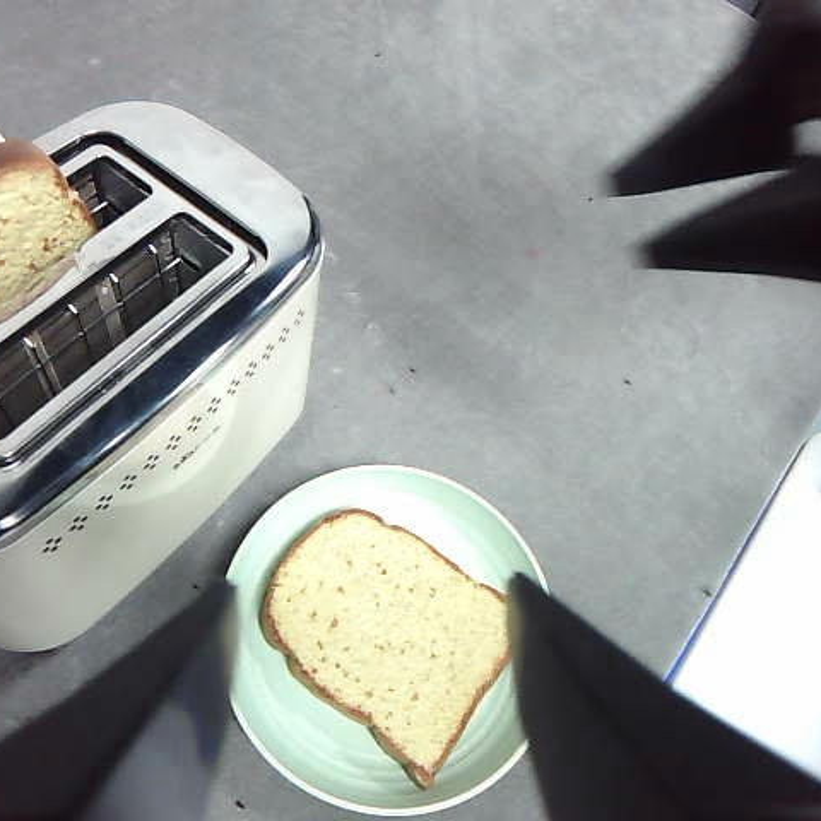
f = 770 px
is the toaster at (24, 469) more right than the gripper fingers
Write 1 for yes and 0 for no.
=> 0
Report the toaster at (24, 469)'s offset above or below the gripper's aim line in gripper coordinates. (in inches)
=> 2.3 down
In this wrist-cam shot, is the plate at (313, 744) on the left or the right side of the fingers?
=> left
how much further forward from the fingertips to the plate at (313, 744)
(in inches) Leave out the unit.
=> 9.2
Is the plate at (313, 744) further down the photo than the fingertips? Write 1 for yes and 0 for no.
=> 1
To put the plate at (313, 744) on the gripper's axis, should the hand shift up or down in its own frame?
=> down
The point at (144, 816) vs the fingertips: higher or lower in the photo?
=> lower
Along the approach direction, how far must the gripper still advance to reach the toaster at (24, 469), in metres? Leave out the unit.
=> 0.175
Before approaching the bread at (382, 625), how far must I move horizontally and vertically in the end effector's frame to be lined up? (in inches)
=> 0.1 right; 7.7 down
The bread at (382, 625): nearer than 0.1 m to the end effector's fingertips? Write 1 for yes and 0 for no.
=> 0
